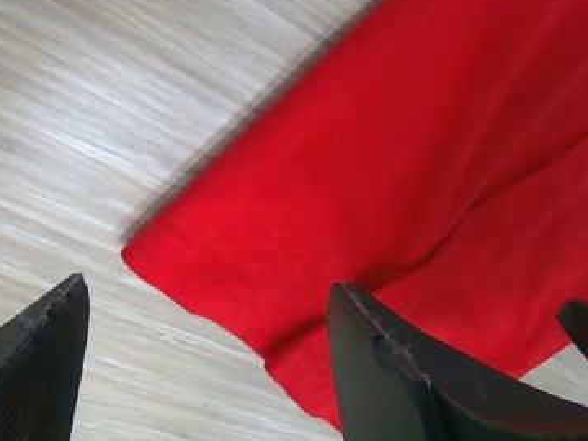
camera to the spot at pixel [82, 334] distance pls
Roughly 13.8 cm from the viewpoint.
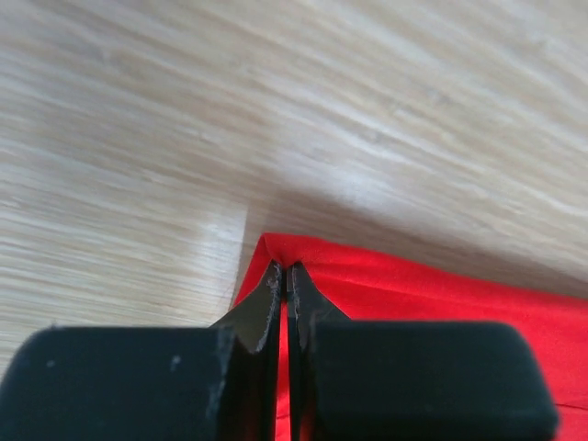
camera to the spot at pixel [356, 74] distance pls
Roughly 15.8 cm from the viewpoint.
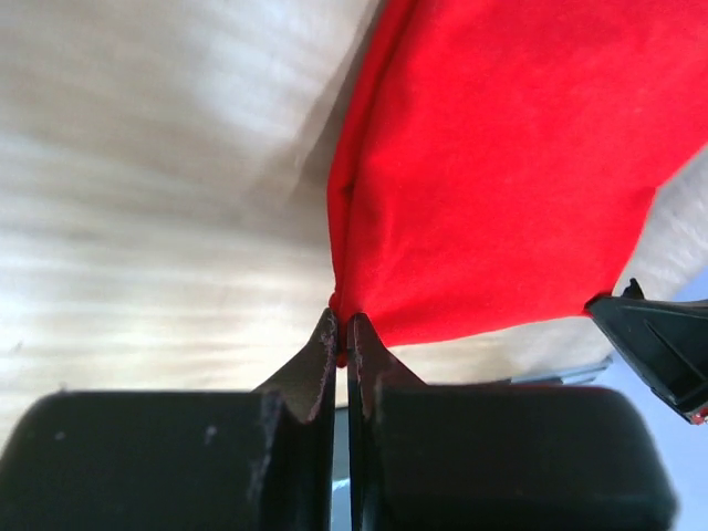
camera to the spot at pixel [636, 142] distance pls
Roughly 22.7 cm from the viewpoint.
